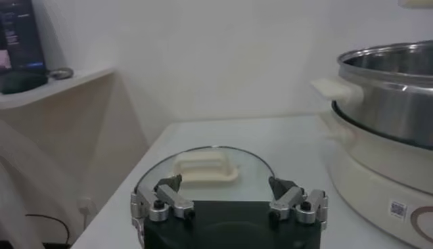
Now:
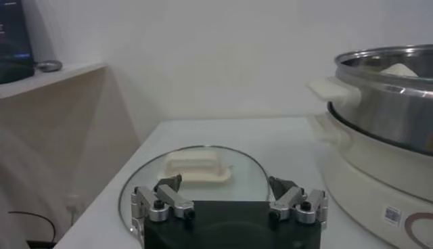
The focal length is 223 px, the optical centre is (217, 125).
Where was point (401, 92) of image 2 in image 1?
[403, 89]
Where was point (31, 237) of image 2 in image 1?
[46, 239]
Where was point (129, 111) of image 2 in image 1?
[137, 114]
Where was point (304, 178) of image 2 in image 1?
[312, 176]
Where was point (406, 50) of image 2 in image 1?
[408, 46]
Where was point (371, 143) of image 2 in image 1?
[374, 140]
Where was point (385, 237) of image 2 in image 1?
[392, 232]
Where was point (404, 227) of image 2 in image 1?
[410, 221]
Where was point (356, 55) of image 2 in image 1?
[359, 53]
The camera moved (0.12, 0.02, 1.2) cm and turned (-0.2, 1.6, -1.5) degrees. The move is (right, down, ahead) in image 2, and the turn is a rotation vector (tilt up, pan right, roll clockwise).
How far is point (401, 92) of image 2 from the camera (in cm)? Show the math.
Match in image 1: (403, 89)
Lens distortion: small
Corrected for the turn = (403, 89) rotated by (0.2, -1.6, 1.5) degrees = (394, 94)
Disparity in x = 394 - 401 = -7 px, too small to triangulate
Depth by eye ~ 21.4 cm
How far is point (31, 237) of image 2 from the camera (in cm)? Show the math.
Match in image 1: (46, 239)
Lens distortion: small
Corrected for the turn = (46, 239) rotated by (0.2, -1.6, 1.5) degrees = (33, 236)
Disparity in x = 33 - 31 = 2 px, too small to triangulate
Depth by eye ~ 113.0 cm
